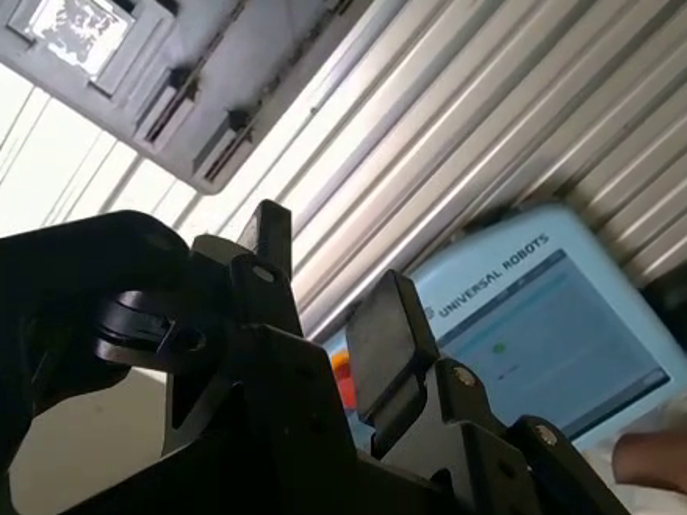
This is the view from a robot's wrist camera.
Q: How far does the camera sit from the light-blue teach pendant near column 543, row 337? Give it in mm. Use a full sentence.
A: The distance from the camera to the light-blue teach pendant near column 543, row 337 is 418 millimeters.
Q: what is distance of pixel column 479, row 373 to the camera
Give it in mm. Use a full sentence.
A: Pixel column 479, row 373 appears at a camera distance of 428 millimeters.
Q: is pixel column 52, row 280 behind the small square chip near column 75, row 8 depth-wise
A: nope
Q: How much extra distance from the camera does pixel column 662, row 295 have compared with pixel column 434, row 166? Give it in mm. Use a full sentence.
A: Compared with pixel column 434, row 166, pixel column 662, row 295 is farther from the lens by 74 millimeters.
Q: What is the true 3D distance from the light-blue teach pendant near column 543, row 337 to pixel column 479, row 373? Give it in mm. Use a full sentence.
A: The distance separating the light-blue teach pendant near column 543, row 337 and pixel column 479, row 373 is roughly 49 millimeters.
Q: In this picture, how far from the camera is pixel column 659, row 158? Give it in mm. Use a full sentence.
A: The distance between the lens and pixel column 659, row 158 is 393 millimeters.
Q: Does the gap between the lens and pixel column 509, row 115 exceed 170 millimeters?
A: yep
